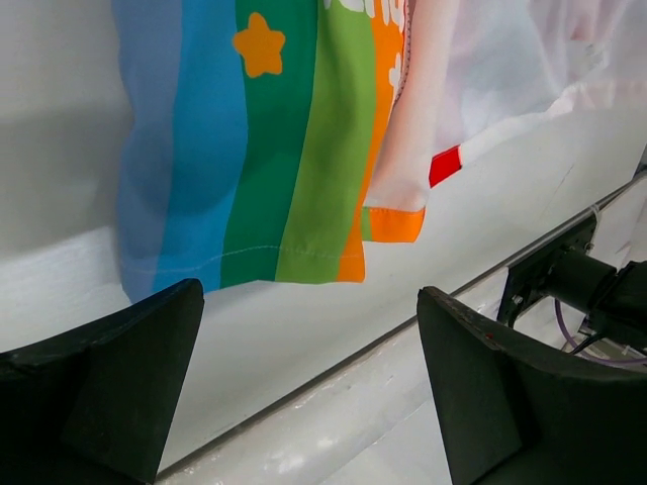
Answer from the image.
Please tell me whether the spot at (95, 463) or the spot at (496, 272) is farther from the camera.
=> Of the pair the spot at (95, 463) and the spot at (496, 272), the one farther out is the spot at (496, 272).
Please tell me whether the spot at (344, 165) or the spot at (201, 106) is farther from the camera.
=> Of the pair the spot at (344, 165) and the spot at (201, 106), the one farther out is the spot at (344, 165).
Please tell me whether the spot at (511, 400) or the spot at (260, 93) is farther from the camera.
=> Of the pair the spot at (511, 400) and the spot at (260, 93), the one farther out is the spot at (260, 93).
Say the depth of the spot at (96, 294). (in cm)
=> The distance from the camera to the spot at (96, 294) is 17.2 centimeters.
